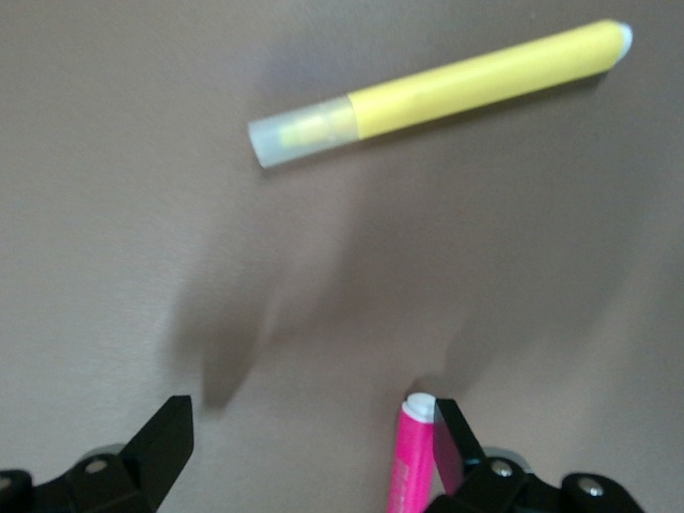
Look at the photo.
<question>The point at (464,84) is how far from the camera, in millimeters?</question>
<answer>141 mm</answer>
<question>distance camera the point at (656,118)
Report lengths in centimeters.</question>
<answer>15.5 cm</answer>
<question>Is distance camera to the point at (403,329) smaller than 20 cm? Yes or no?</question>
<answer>yes</answer>
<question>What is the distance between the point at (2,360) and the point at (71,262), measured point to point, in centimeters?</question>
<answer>4.6 cm</answer>
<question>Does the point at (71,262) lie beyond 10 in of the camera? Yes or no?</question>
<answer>no</answer>
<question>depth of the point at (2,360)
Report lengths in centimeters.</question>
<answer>15.4 cm</answer>
